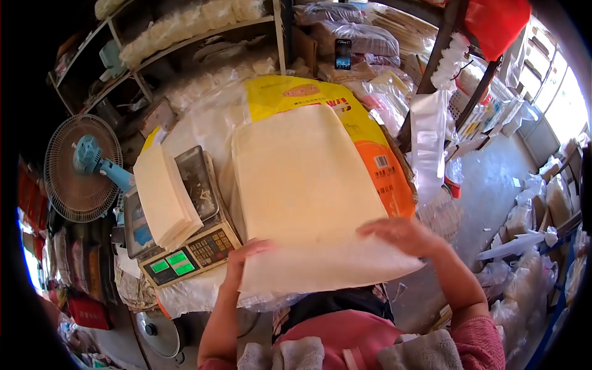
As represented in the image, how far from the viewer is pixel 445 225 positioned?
86.5 cm

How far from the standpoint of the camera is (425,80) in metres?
0.348

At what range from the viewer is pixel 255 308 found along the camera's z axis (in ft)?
1.338

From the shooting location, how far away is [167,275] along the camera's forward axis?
0.379 metres

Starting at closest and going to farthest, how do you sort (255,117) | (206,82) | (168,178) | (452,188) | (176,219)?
1. (176,219)
2. (168,178)
3. (255,117)
4. (206,82)
5. (452,188)

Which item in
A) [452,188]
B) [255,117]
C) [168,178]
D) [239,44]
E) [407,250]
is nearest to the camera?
[407,250]

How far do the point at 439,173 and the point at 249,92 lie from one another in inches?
29.81

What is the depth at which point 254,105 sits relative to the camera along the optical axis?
672 millimetres

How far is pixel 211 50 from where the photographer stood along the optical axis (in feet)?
3.389

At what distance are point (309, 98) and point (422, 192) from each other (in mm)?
524

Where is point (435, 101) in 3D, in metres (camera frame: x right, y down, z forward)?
(0.287, -0.194, 0.321)

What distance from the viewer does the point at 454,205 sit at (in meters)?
0.920

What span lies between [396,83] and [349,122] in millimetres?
362

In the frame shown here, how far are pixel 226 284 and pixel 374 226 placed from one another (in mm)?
293

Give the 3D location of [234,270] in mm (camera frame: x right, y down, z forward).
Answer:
(-138, 157, 320)

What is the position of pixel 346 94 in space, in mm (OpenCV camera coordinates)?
(159, -373, 685)

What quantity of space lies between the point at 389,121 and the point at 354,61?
476 mm

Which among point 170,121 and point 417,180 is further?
point 170,121

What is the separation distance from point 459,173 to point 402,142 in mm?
1069

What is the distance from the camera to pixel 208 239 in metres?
0.408

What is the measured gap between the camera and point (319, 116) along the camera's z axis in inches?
22.59

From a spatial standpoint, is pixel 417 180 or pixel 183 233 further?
pixel 417 180

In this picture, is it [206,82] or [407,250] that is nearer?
[407,250]
